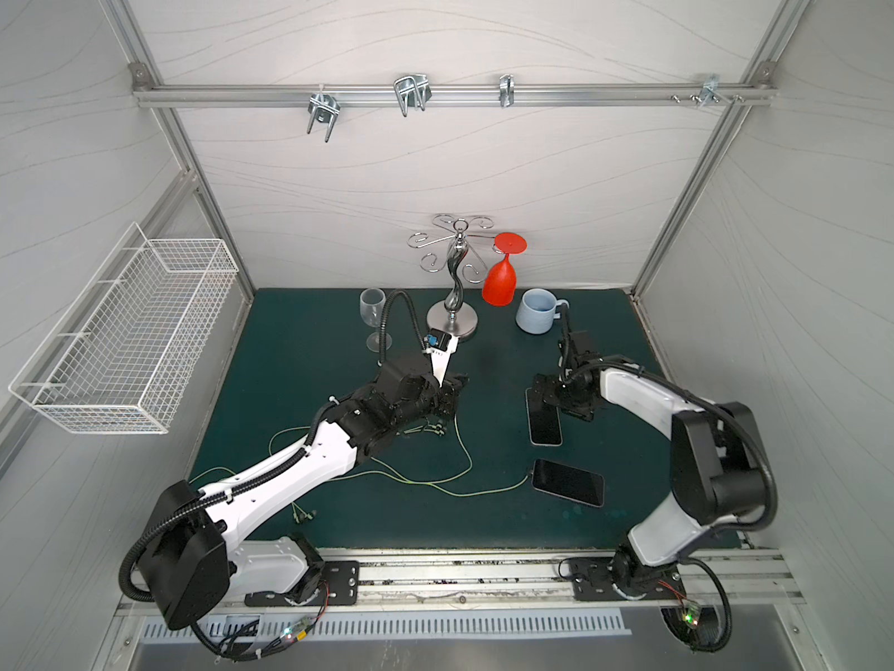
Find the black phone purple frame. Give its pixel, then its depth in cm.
(554, 478), 106.2 cm
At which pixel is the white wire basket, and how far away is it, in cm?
(125, 355), 69.7 cm
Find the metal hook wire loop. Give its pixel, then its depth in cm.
(410, 91), 78.6 cm
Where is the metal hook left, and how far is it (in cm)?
(324, 108), 81.8 cm
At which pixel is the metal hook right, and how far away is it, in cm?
(710, 88), 78.0 cm
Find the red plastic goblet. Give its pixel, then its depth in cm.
(500, 279), 99.1 cm
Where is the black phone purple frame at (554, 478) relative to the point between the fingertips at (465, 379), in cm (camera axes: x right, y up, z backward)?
25.5, -29.4, -29.1
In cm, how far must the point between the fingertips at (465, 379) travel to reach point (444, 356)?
11.1
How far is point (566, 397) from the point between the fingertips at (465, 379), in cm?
21.5
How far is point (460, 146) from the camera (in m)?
0.917
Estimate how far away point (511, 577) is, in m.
0.767
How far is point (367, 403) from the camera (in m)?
0.613
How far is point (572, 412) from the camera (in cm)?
85.7
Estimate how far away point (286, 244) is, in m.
1.111
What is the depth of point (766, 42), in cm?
76.9
